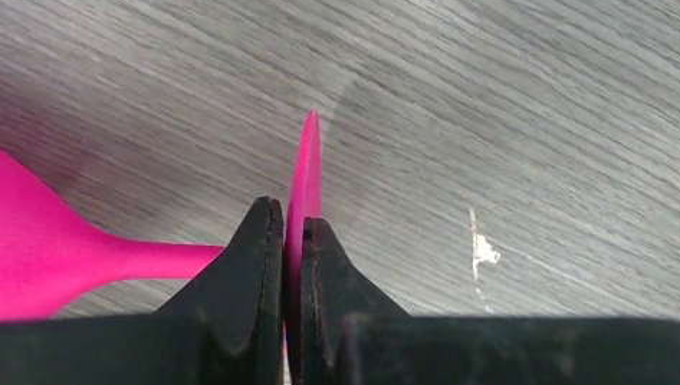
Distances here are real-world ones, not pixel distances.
Measure the straight-line distance from the point at <312, 279> to the point at <659, 89>. Around 12.6 centimetres
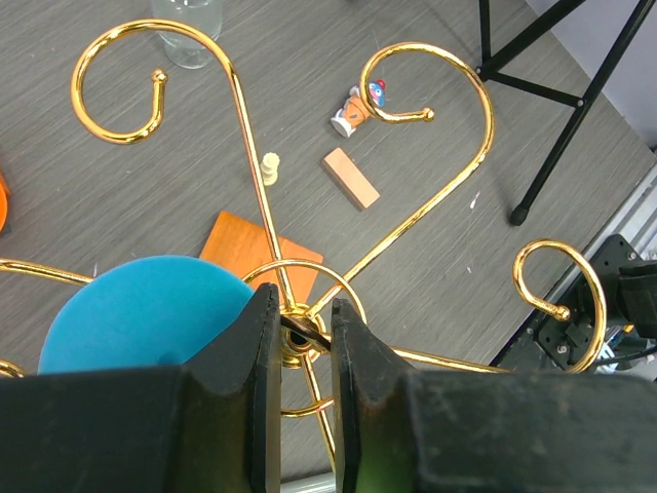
Measure the straight-line distance from the wooden block at <350, 178> to the point at <295, 220>. Around 8.1 centimetres
